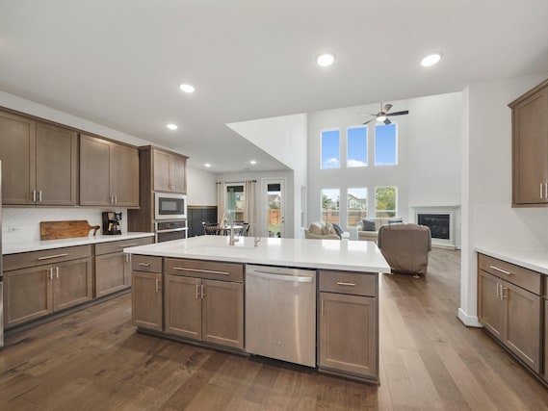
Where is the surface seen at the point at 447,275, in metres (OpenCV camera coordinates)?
(3.27, 1.32, 4.05)

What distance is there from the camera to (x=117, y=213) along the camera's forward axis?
395 cm

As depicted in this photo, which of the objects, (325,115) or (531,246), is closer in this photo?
(531,246)

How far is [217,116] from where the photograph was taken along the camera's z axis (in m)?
3.21

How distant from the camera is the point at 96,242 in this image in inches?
120

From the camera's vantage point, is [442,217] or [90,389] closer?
[90,389]

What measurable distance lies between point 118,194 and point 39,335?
6.36 ft

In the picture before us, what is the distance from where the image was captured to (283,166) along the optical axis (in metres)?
6.79

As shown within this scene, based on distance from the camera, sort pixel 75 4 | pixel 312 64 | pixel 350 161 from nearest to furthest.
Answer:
1. pixel 75 4
2. pixel 312 64
3. pixel 350 161

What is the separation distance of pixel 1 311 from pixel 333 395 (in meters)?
2.94

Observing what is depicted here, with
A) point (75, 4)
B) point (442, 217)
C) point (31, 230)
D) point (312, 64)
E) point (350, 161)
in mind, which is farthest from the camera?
point (350, 161)

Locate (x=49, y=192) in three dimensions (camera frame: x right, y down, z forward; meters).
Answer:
(-2.67, -0.15, 2.85)

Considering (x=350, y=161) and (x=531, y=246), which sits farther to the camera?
(x=350, y=161)

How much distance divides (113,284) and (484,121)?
496cm

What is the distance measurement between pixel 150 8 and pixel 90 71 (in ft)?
3.85

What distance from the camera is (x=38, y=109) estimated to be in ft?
9.54

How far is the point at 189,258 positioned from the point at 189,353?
83cm

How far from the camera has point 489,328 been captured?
202 cm

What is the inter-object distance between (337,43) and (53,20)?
1.98 meters

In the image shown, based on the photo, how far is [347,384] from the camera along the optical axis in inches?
62.6

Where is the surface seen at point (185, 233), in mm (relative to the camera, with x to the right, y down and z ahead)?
(-1729, 552, 4567)

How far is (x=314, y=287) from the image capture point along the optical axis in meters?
1.68

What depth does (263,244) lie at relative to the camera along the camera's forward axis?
2.46 metres
